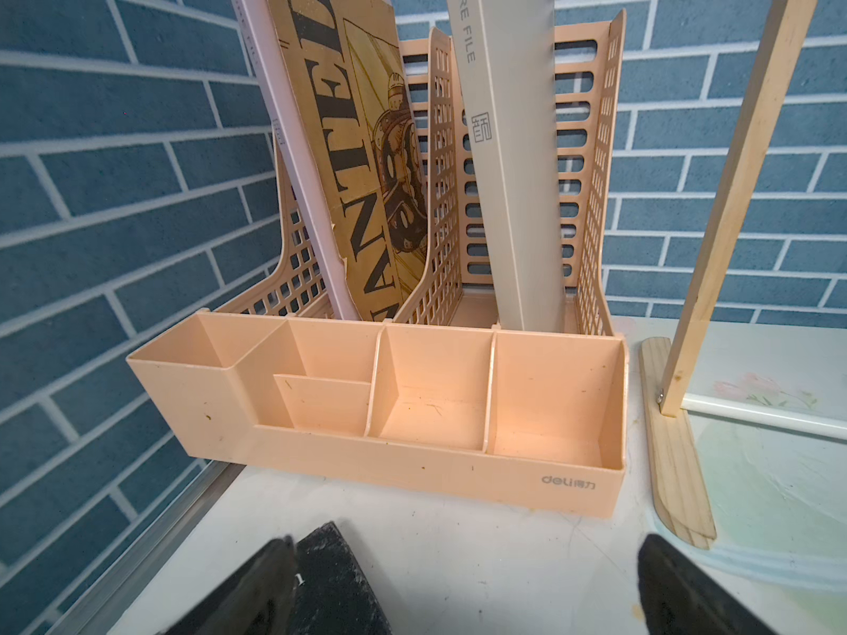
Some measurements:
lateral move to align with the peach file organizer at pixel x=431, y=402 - left: 2.5 centimetres
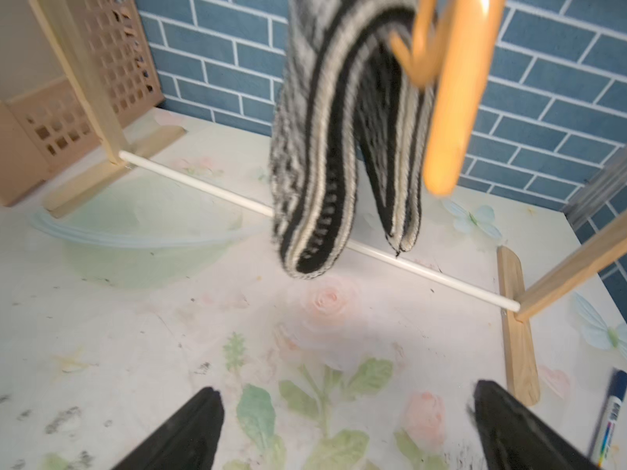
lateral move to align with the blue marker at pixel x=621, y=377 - right: 34.8 centimetres
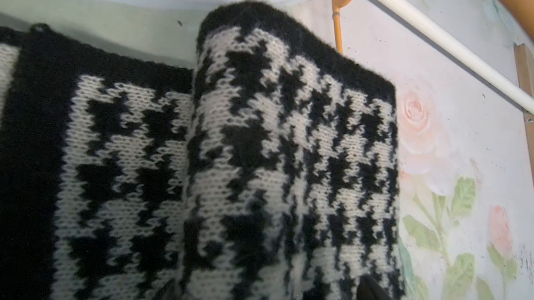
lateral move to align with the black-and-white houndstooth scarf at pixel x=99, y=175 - left: 6.8 centimetres
